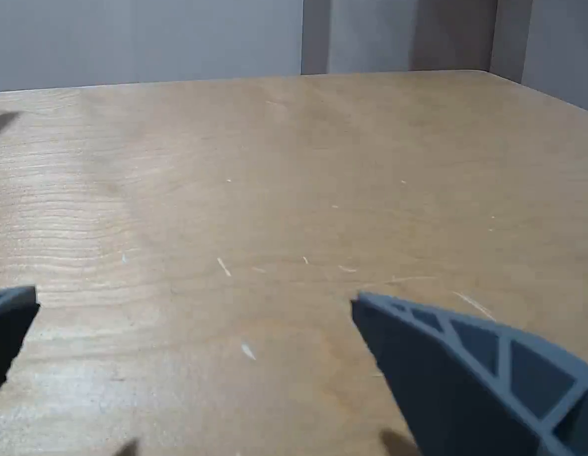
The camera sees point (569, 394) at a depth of 7.6cm.
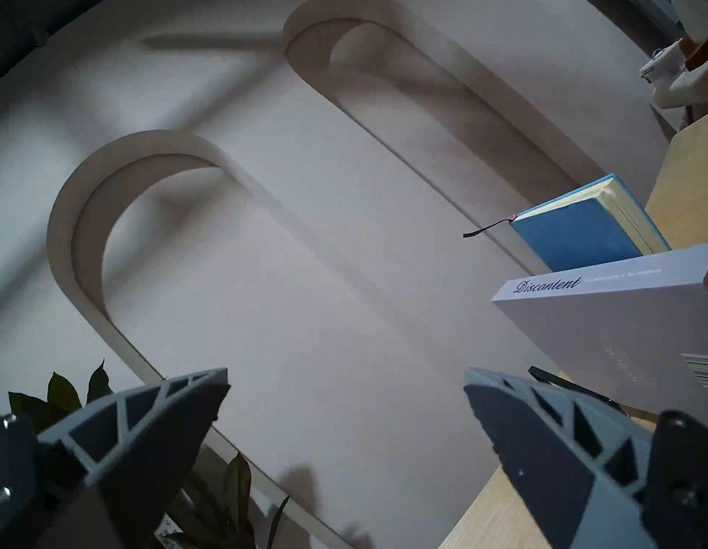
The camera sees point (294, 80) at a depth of 150.1cm.
